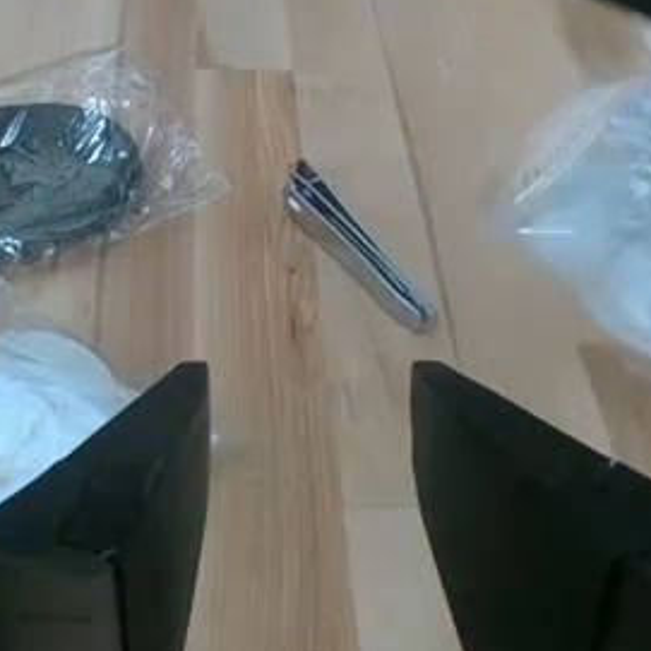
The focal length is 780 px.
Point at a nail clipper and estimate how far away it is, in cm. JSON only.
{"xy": [359, 251], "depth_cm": 27.6}
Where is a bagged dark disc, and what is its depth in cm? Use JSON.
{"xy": [10, 181], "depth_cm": 29.1}
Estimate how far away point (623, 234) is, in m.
0.221
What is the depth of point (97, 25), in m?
0.368
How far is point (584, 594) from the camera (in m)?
0.063
